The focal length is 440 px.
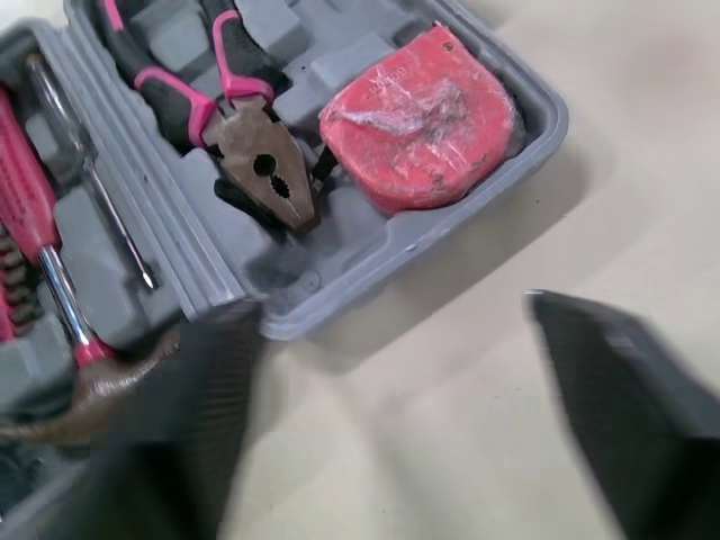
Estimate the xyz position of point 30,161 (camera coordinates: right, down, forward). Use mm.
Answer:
(-137, -45, 183)

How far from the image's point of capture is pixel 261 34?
17.4 cm

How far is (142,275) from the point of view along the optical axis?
15.5cm

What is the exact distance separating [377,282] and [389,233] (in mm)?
16

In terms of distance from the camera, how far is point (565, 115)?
0.429 feet

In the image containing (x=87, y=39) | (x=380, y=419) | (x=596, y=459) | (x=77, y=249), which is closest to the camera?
(x=596, y=459)

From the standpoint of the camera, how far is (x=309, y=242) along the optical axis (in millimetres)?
147

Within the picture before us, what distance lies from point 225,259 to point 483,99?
0.097 metres

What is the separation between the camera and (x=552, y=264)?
13.4 cm

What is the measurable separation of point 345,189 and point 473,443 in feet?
0.298

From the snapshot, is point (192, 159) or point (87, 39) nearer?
point (192, 159)

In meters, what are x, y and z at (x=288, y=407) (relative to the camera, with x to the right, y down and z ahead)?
(-0.023, 0.044, 0.142)

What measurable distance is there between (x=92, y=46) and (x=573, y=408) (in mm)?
226

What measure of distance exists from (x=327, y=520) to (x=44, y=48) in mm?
222

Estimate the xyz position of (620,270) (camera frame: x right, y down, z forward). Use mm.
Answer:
(78, 0, 130)

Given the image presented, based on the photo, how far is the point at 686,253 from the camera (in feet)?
0.420

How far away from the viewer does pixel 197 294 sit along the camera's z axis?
142 mm

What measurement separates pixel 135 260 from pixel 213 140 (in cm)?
5.2

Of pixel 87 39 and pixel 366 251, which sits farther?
pixel 87 39

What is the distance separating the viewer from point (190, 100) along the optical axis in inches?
6.51

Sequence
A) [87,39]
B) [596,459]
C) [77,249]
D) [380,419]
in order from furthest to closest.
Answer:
[87,39] > [77,249] > [380,419] > [596,459]

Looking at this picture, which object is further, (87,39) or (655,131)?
(87,39)

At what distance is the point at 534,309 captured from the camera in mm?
102
